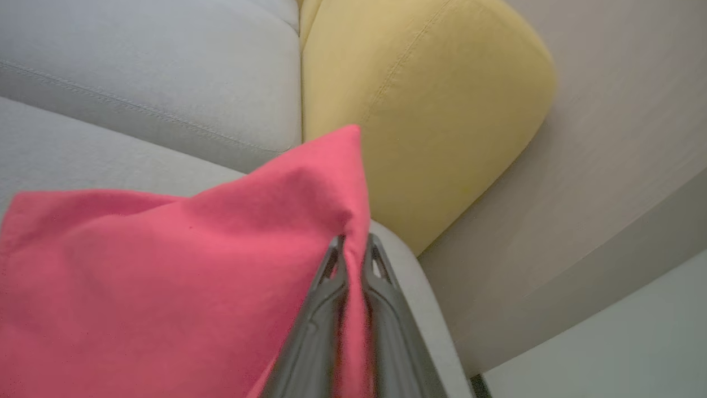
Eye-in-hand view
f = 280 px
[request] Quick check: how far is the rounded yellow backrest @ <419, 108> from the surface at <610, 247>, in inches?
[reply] 12.5 inches.
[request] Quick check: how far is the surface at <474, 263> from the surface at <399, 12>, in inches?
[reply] 16.7 inches.
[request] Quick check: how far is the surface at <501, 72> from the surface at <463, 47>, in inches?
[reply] 2.7 inches.
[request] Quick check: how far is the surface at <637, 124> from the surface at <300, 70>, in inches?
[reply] 34.9 inches.
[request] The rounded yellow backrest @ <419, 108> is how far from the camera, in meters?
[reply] 0.395 meters.
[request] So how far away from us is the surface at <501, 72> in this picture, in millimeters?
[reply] 392 millimeters.
